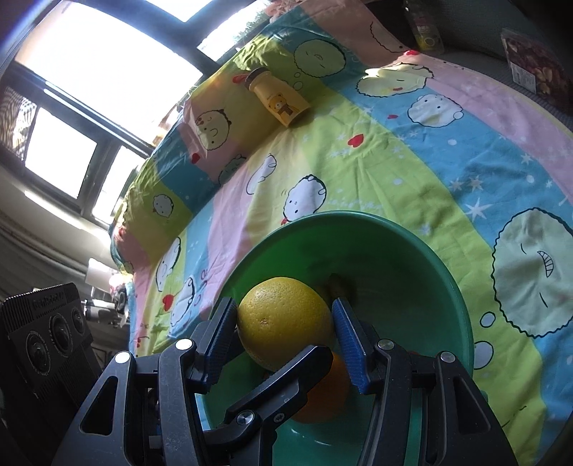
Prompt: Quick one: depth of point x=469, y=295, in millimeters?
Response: 122mm.

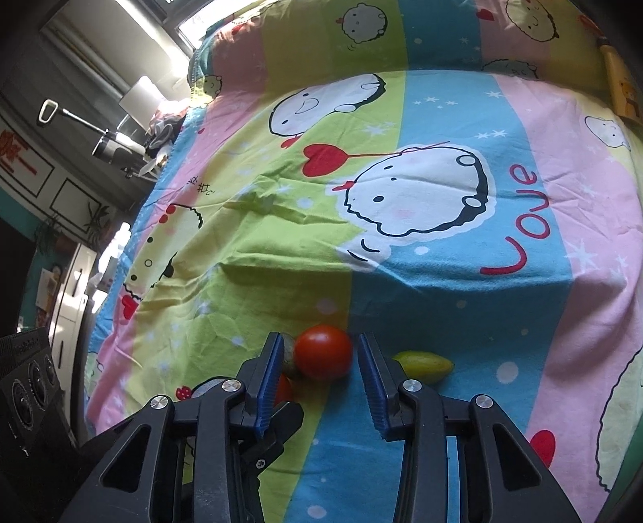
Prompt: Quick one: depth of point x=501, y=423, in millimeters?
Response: 52mm.

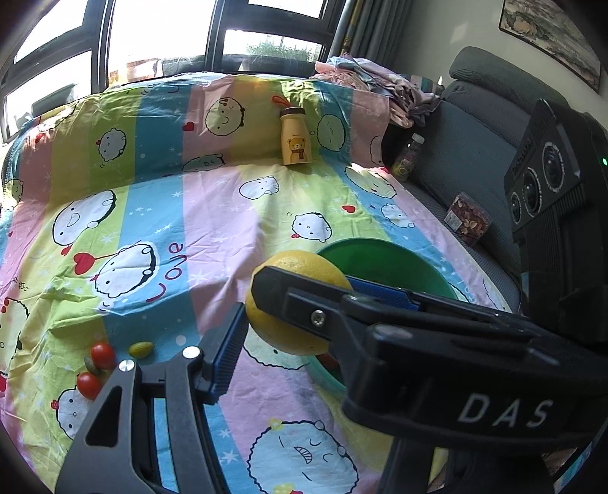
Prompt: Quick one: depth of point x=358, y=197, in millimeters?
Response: 505mm.

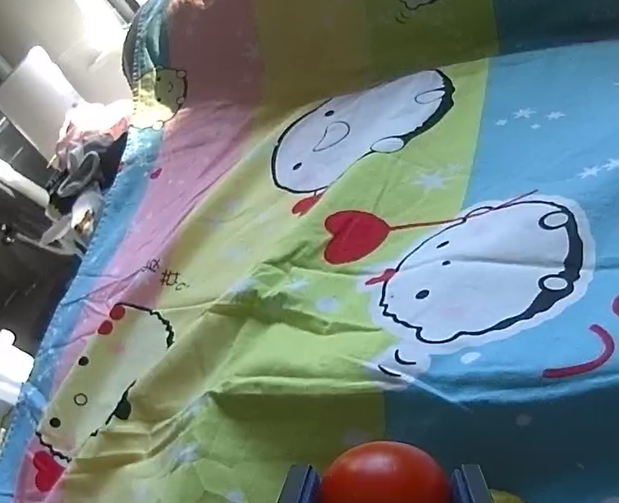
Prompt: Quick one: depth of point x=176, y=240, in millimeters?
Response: 416mm.

